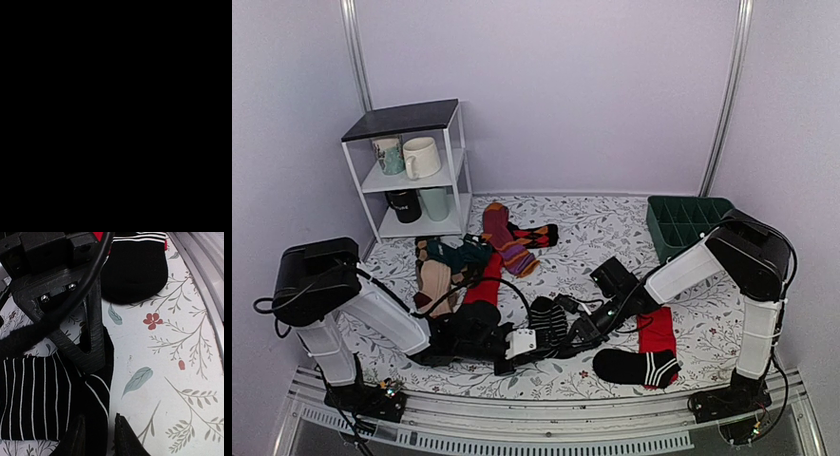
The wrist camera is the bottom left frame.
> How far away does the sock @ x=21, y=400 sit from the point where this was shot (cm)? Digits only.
12.4
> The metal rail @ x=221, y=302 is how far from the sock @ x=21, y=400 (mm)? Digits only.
223
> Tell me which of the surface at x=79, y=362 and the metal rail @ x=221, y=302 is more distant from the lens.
metal rail @ x=221, y=302
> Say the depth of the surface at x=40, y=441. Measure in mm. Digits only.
107
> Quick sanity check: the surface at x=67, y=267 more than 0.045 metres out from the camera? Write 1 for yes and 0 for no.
1
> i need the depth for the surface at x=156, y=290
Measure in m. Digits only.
0.150
